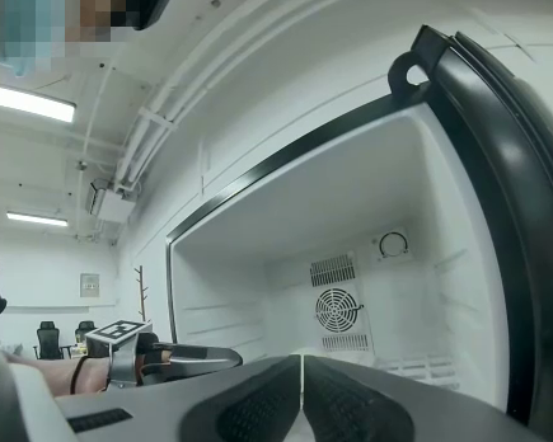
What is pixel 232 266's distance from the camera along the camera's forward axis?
0.383 m

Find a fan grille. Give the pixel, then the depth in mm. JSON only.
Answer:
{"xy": [337, 310], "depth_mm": 297}

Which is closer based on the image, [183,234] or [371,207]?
[371,207]

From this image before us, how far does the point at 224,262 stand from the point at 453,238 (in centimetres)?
36.1

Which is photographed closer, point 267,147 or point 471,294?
point 471,294

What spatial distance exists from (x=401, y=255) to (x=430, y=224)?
104mm

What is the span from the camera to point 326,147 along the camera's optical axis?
0.156 metres

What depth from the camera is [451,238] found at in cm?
11.2

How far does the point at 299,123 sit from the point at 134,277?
313.9 cm

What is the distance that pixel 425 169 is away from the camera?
0.441ft

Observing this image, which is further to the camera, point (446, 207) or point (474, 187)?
point (446, 207)

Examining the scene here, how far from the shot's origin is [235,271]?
38.6 centimetres

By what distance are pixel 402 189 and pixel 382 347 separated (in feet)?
0.822

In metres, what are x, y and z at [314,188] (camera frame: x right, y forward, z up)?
(0.039, 0.199, 0.034)

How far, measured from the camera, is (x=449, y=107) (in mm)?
85

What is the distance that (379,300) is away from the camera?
0.266 meters

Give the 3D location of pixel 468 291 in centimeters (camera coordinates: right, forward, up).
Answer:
(13.5, 8.9, -4.4)

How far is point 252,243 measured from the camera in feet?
1.071
